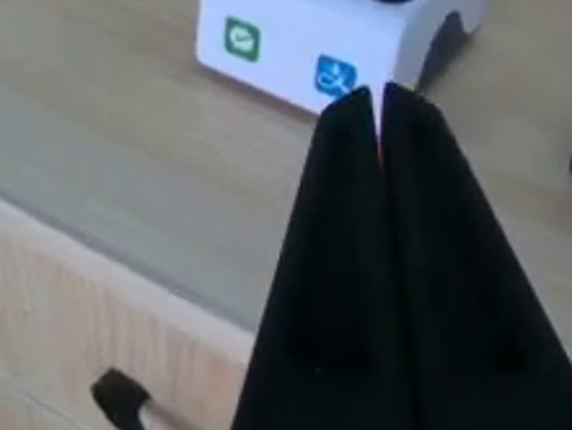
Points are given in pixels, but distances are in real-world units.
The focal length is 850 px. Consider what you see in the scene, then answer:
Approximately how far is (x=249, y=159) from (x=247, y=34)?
52 millimetres

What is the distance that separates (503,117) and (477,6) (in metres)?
0.057

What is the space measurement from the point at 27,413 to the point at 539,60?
310 millimetres

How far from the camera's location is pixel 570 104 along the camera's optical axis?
0.371 metres

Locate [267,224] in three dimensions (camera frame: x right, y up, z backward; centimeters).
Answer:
(-0.6, -0.3, -31.6)

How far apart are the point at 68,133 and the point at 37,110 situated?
2.3 centimetres

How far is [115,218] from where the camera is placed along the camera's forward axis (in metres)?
0.322

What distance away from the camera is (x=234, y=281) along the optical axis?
298 millimetres

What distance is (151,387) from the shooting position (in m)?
0.338

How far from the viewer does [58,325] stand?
1.174 ft

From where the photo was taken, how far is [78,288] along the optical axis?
33.0cm

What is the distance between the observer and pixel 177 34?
40.2 cm

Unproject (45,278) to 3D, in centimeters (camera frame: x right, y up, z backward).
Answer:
(-9.6, -2.5, -34.2)

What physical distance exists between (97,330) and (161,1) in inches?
6.90

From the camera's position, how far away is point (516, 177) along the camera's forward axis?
34.2 centimetres

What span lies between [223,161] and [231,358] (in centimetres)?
8.4

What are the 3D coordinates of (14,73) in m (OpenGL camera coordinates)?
(-0.124, 0.065, -0.386)

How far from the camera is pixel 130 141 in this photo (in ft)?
1.153
